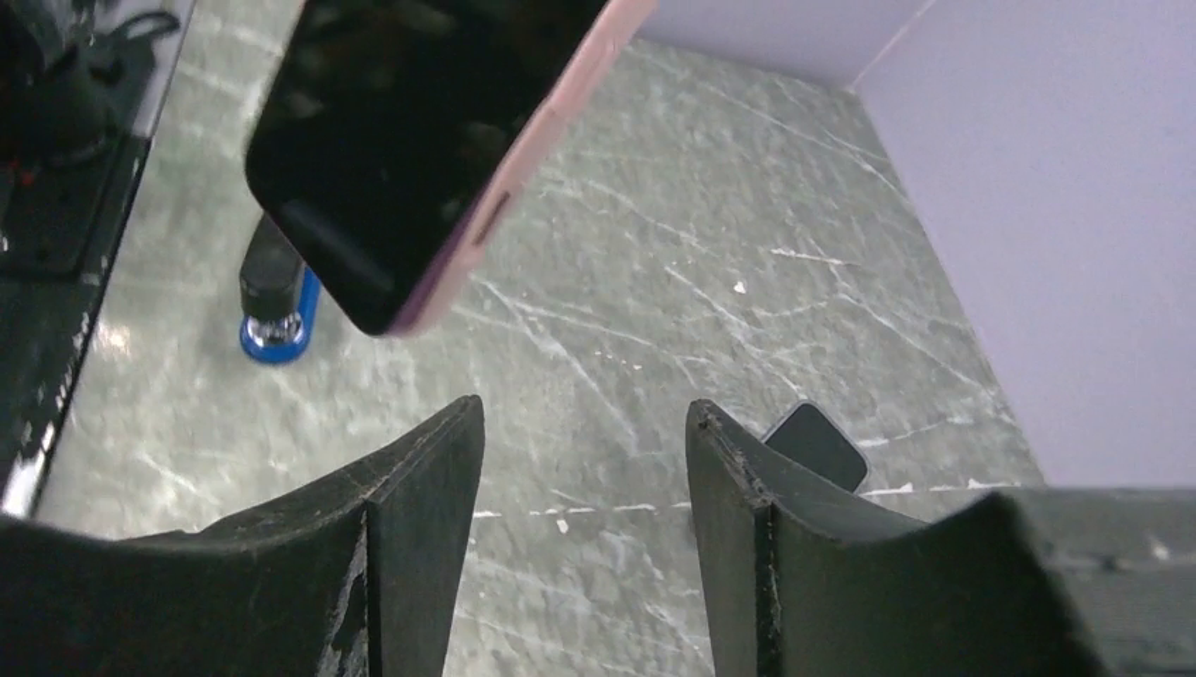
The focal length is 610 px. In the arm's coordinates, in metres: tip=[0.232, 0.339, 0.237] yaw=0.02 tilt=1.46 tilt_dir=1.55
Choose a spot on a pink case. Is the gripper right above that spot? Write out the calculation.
Pink case: at (437, 278)
Going straight down, the gripper lands at: (455, 589)
Gap right in the image ≈ -0.040 m
Gap up in the image ≈ 0.030 m
Image right, in the arm's axes = (cos(yaw), sin(yaw)) = (cos(0.02), sin(0.02)) = (1.000, 0.020)
Image up, in the arm's axes = (-sin(yaw), cos(yaw)) = (-0.020, 1.000)
Move = gap right × image right + gap up × image up = -0.040 × (1.000, 0.020) + 0.030 × (-0.020, 1.000) = (-0.041, 0.029) m
Goal = tip + move = (0.232, 0.339) + (-0.041, 0.029) = (0.191, 0.368) m
Length of the move = √((-0.041)² + 0.029²) = 0.050 m
Lined up (within 0.02 m)? 0.050 ≥ 0.02, so no
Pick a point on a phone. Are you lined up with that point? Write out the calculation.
Phone: at (429, 90)
Going straight down, the gripper lands at: (455, 589)
Gap right in the image ≈ -0.051 m
Gap up in the image ≈ 0.057 m
Image right, in the arm's axes = (cos(yaw), sin(yaw)) = (cos(0.02), sin(0.02)) = (1.000, 0.020)
Image up, in the arm's axes = (-sin(yaw), cos(yaw)) = (-0.020, 1.000)
Move = gap right × image right + gap up × image up = -0.051 × (1.000, 0.020) + 0.057 × (-0.020, 1.000) = (-0.052, 0.056) m
Goal = tip + move = (0.232, 0.339) + (-0.052, 0.056) = (0.180, 0.395) m
Length of the move = √((-0.052)² + 0.056²) = 0.076 m
Lined up (within 0.02 m)? 0.076 ≥ 0.02, so no
